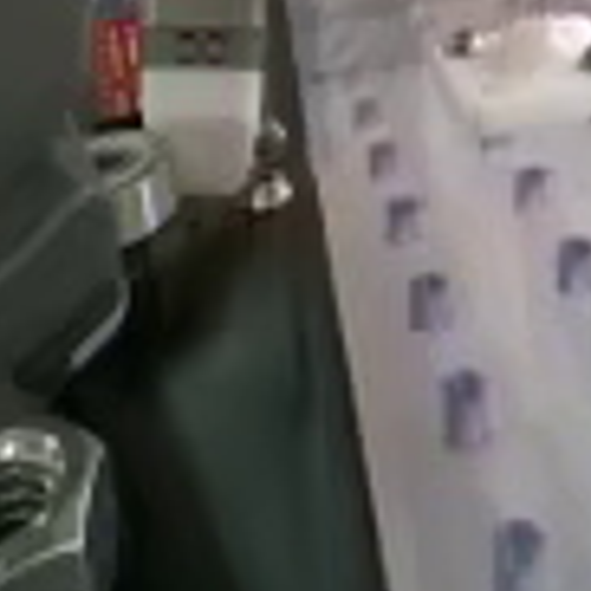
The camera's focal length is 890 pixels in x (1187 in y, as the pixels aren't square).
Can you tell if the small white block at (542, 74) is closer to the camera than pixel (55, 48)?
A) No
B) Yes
A) No

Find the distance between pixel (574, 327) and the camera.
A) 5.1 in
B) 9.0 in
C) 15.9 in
A) 5.1 in

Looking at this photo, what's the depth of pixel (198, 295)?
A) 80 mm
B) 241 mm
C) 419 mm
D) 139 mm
D) 139 mm

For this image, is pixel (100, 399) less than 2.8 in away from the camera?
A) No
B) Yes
A) No

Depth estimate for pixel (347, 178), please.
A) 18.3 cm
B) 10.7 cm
A) 18.3 cm

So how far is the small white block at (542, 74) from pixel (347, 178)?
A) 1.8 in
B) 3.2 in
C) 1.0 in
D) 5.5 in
A) 1.8 in

